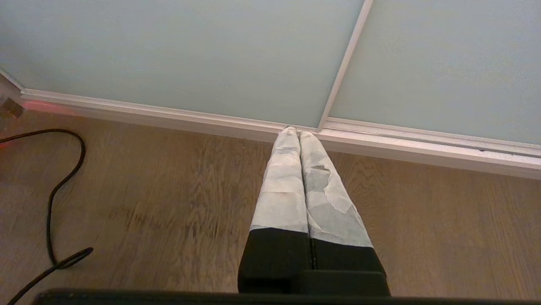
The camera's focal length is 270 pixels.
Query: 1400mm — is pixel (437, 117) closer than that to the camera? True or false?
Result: true
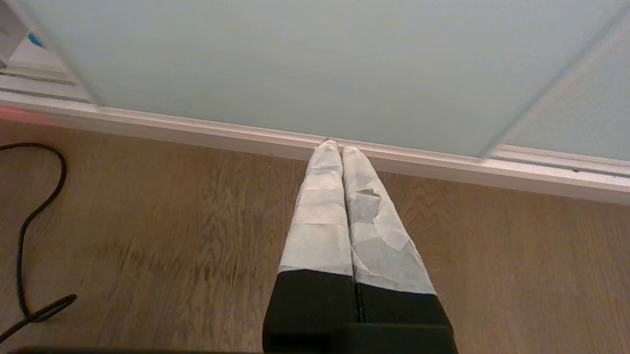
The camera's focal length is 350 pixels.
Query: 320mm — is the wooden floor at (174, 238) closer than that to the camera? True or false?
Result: false
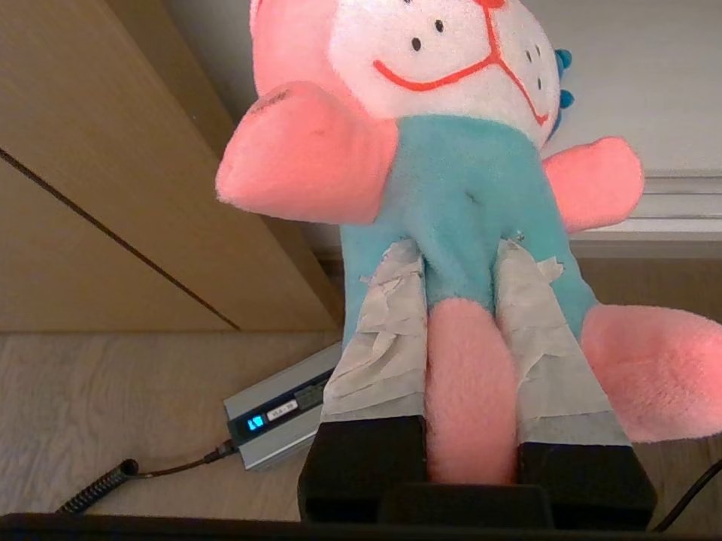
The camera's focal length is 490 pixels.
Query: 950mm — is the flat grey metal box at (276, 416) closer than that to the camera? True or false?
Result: true
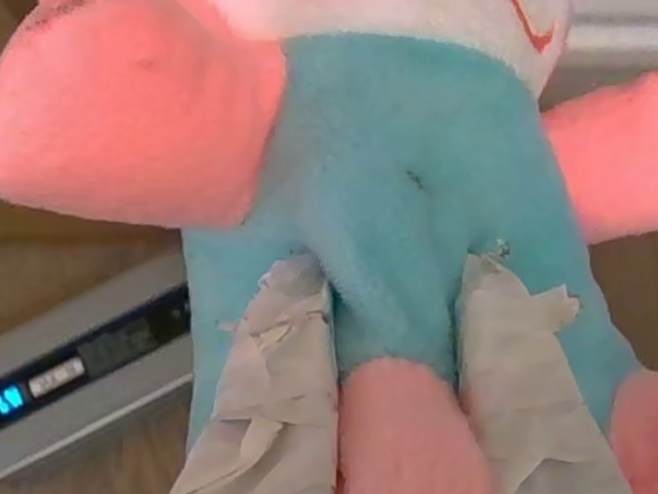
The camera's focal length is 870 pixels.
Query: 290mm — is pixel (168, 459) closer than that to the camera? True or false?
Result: false
